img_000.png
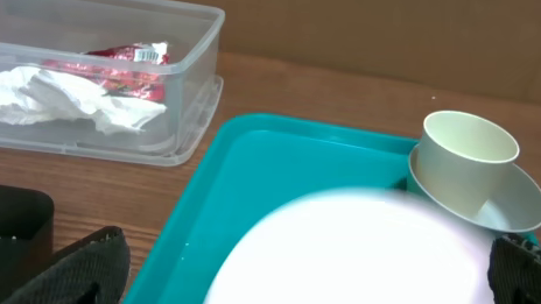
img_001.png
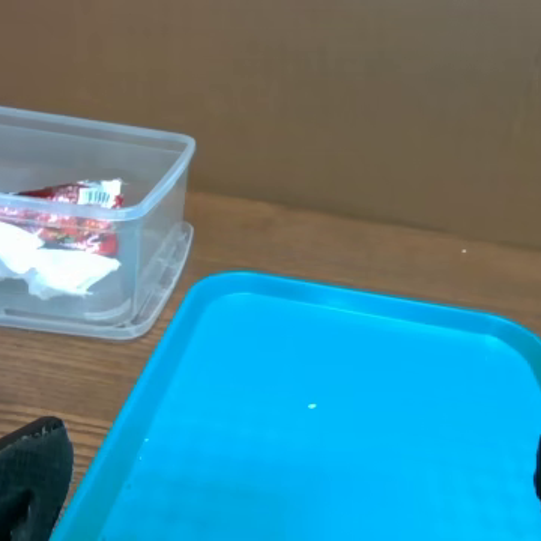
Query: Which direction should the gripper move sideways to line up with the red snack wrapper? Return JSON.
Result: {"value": "left"}
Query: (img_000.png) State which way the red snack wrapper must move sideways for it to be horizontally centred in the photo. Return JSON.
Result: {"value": "right"}
